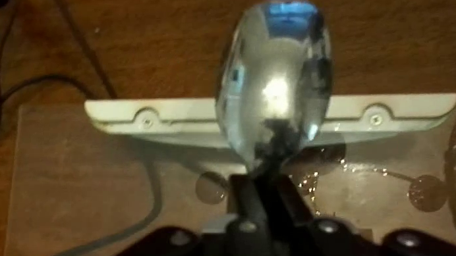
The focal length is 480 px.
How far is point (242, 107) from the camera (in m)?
0.156
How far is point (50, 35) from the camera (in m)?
0.341
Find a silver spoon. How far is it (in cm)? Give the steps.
Location: (275, 81)
Edges: (222, 73), (330, 99)
Apparent size = √((330 − 222)² + (99 − 73)²) = 111 px
True size ≈ 3.6 cm
Depth = focal length × true size / apparent size = 480 × 3.6 / 111 = 15.6 cm
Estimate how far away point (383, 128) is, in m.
0.247
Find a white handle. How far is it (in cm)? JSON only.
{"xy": [176, 108], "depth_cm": 26.5}
